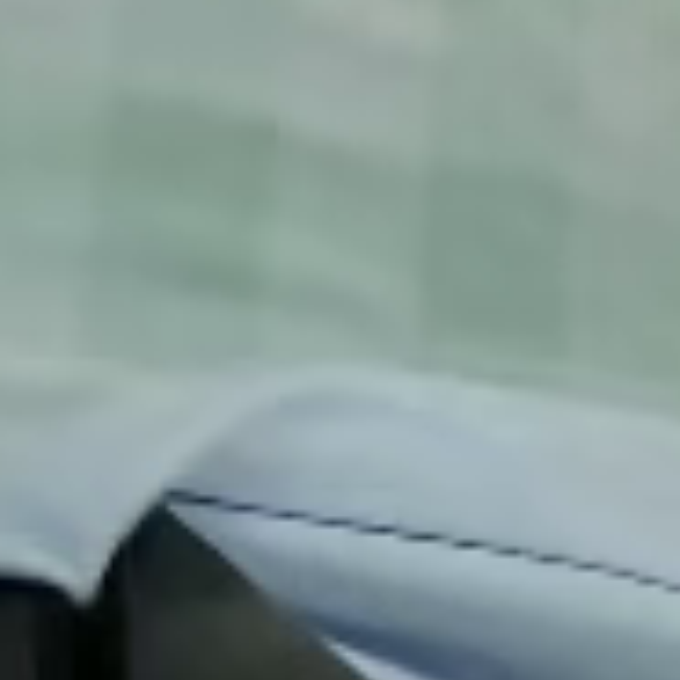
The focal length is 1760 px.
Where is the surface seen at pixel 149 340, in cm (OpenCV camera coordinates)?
(-3.7, 0.0, 34.2)

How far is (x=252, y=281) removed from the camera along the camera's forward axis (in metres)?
0.355

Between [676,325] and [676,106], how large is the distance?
5.2cm

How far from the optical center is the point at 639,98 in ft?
1.357

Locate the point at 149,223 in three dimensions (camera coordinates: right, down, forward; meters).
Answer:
(-0.037, -0.023, 0.346)

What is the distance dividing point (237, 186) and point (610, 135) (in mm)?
97

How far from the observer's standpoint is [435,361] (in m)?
0.375

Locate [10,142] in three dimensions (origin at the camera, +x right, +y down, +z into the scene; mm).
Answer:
(-63, -38, 332)

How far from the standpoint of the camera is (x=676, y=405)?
0.407 meters

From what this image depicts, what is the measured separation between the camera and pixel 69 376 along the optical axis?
1.095 feet

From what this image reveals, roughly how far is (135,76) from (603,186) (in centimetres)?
11.6

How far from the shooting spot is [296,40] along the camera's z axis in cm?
36.7

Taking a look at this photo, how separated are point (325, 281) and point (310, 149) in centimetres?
2.8

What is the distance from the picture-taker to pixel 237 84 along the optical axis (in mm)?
359

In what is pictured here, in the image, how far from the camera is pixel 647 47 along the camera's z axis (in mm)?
417

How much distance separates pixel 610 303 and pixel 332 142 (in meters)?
0.077

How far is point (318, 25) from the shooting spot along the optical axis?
37.0 cm

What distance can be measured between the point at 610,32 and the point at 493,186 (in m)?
0.052
